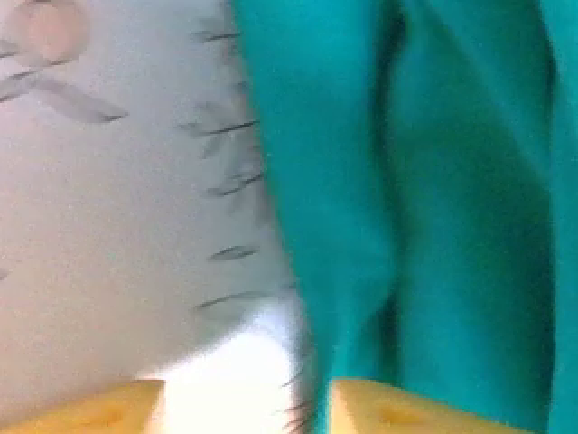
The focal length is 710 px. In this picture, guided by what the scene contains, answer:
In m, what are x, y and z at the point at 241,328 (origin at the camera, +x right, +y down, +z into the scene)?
(-0.007, 0.017, 0.109)

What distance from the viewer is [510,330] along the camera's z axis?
0.351 feet

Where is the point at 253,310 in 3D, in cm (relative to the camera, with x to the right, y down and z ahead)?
(-0.6, 1.4, 11.0)

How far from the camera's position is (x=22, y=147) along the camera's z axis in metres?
0.079

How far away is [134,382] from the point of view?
89 millimetres

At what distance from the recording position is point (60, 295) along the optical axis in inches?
3.37

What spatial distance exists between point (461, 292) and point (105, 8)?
0.065 m

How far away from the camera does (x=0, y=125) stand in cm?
7.7

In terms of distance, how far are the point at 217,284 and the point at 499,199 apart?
0.043 meters

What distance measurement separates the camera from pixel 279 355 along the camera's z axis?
0.116m

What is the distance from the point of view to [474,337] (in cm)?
10.9

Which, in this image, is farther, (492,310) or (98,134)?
(492,310)

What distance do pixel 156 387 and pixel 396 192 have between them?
4.7cm

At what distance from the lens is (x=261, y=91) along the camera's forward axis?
103 mm

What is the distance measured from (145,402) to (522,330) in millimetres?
56

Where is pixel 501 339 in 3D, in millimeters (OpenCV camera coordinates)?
(31, 18, 107)

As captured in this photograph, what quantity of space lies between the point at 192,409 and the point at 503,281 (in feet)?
0.160

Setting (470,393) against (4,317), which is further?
(470,393)

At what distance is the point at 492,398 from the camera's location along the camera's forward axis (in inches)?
4.30
